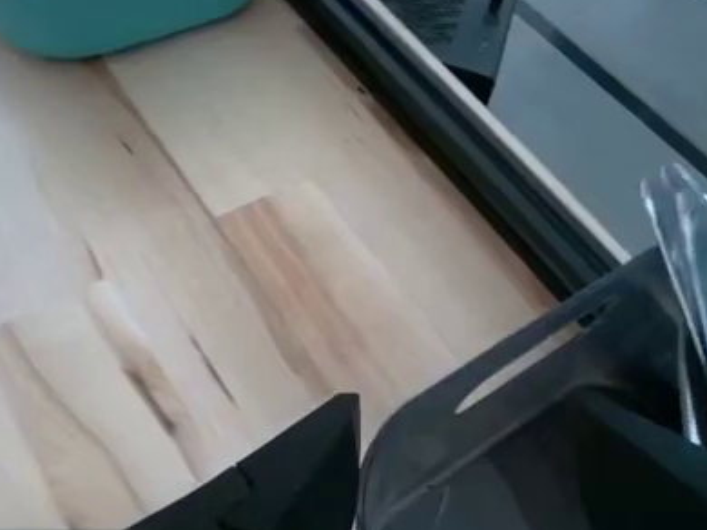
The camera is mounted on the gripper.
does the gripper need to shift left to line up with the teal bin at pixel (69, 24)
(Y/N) Y
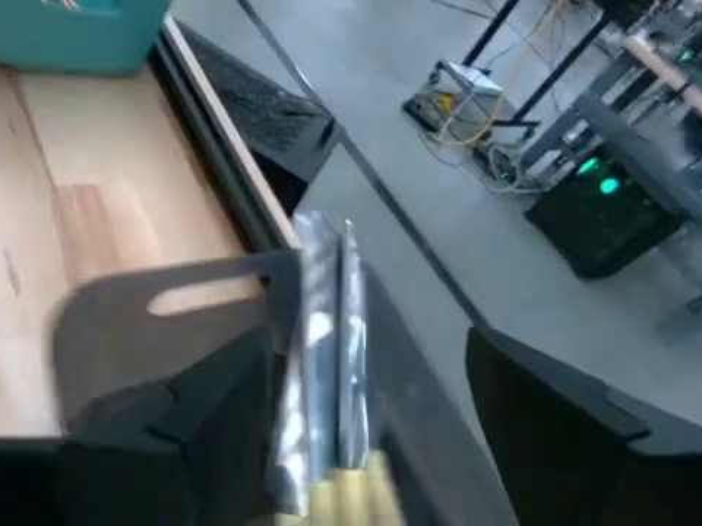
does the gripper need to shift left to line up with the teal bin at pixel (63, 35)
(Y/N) Y
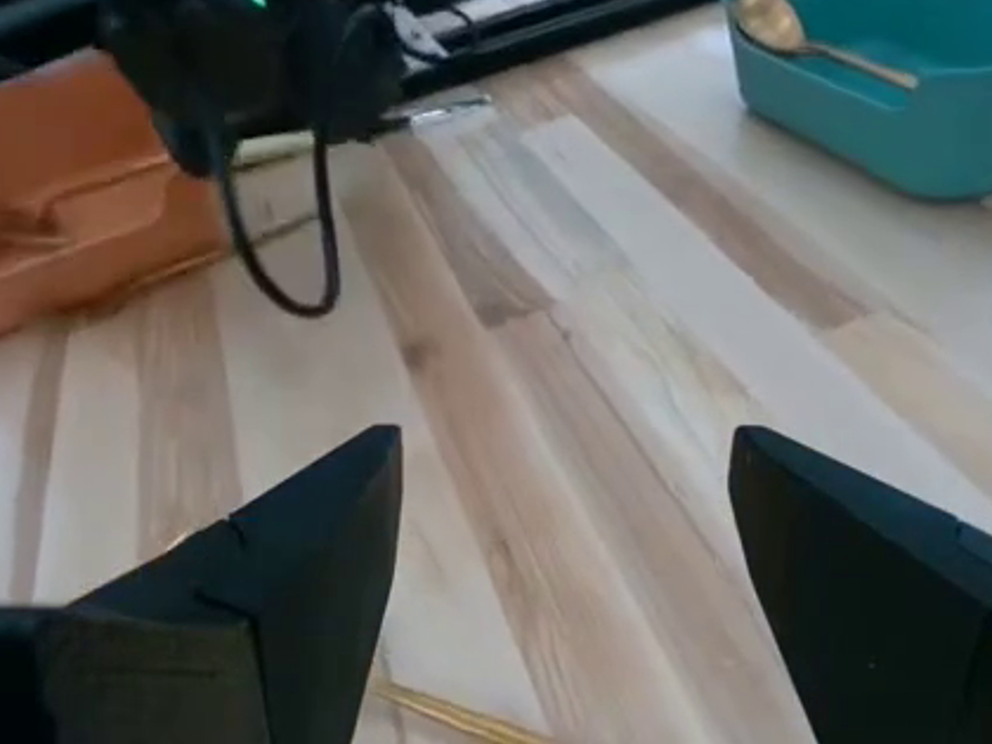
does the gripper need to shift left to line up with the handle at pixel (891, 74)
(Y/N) N
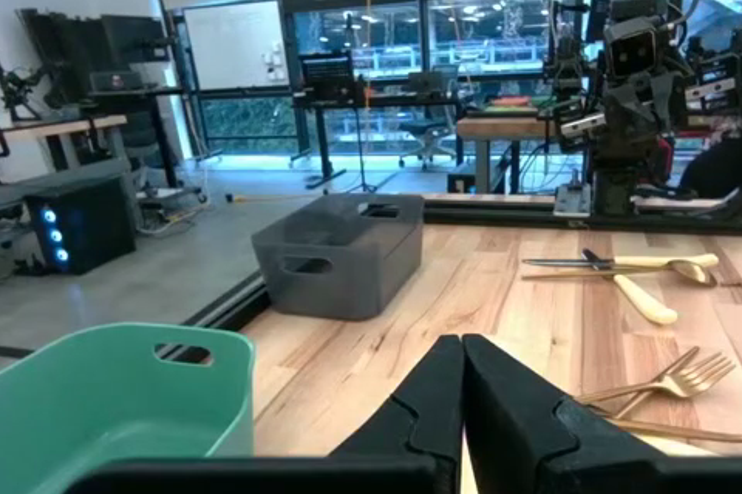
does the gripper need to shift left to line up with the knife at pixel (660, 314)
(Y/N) N
